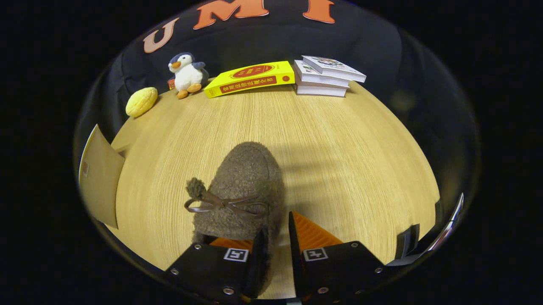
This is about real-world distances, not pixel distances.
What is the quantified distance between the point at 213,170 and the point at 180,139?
0.424 feet

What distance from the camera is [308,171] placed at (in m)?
0.21

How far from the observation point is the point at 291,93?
338 millimetres

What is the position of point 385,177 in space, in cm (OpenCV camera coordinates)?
(20.1, 4.1, 19.4)

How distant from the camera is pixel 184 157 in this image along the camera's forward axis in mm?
220

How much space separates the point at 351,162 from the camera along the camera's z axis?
21.3 centimetres

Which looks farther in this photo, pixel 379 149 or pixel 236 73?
pixel 236 73

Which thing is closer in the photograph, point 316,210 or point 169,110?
point 316,210

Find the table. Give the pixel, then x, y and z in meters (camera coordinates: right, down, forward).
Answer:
[339,139], at (0.120, -0.040, 0.242)

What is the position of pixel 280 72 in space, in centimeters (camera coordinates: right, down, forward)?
(1.2, -25.9, 30.1)

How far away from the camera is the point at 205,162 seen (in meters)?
0.21

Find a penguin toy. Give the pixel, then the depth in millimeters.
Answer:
[186, 75], 319 millimeters

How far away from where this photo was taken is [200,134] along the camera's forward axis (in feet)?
0.81

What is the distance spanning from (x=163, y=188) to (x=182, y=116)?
0.22m

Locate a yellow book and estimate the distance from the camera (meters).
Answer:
(250,79), 0.310 meters

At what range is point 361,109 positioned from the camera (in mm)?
311

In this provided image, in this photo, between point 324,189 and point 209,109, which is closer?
point 324,189

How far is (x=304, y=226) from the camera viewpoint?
4.40 inches

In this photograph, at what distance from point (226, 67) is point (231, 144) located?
0.54 m

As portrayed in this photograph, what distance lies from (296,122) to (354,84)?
1.396 feet
